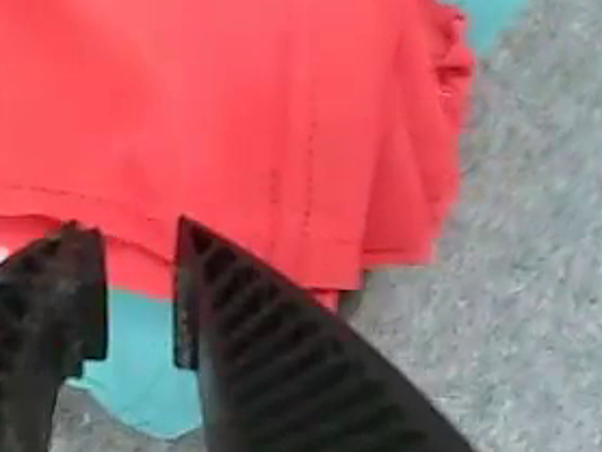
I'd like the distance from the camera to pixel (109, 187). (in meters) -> 0.172 meters.
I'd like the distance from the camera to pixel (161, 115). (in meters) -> 0.175 meters.
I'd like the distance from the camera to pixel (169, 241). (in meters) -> 0.179 meters.
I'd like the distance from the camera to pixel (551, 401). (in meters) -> 0.325 meters.
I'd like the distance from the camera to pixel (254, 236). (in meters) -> 0.184 meters.
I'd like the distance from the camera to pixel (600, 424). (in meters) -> 0.337 meters.
